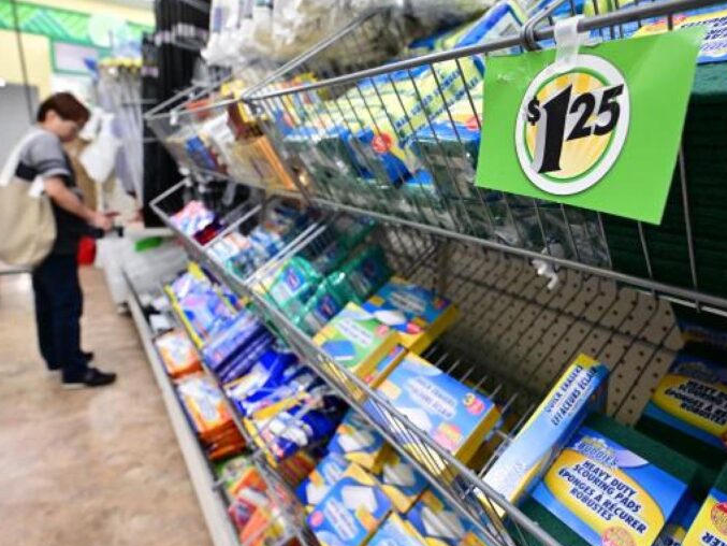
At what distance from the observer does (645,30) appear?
49cm

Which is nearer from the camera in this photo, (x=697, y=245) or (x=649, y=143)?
(x=649, y=143)

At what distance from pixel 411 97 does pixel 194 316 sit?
156 centimetres

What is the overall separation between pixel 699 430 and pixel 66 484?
2305mm

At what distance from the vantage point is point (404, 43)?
1130mm

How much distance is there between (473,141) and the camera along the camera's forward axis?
0.60 m

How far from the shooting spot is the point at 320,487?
116 cm

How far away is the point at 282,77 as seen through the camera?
4.71ft

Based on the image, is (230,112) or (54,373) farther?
(54,373)

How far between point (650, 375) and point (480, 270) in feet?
1.76

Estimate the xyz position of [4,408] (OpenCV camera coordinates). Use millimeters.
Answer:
(-1807, 688, 2685)

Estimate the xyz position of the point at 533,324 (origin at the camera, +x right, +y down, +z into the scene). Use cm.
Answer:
(42, 12, 118)

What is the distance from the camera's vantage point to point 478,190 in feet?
2.15

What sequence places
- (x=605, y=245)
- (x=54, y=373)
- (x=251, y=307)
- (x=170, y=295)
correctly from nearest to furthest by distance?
(x=605, y=245), (x=251, y=307), (x=170, y=295), (x=54, y=373)

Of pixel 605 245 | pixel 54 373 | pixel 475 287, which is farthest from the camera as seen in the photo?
pixel 54 373

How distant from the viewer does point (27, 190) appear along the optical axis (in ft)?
8.18

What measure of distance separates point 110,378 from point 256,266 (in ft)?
5.97

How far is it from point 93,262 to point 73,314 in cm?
287

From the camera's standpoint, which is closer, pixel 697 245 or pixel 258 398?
pixel 697 245

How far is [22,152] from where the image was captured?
249 centimetres

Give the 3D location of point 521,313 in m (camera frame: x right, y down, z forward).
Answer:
(0.40, 0.10, 1.23)

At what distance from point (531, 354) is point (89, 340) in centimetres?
321

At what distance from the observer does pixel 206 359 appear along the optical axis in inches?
69.7
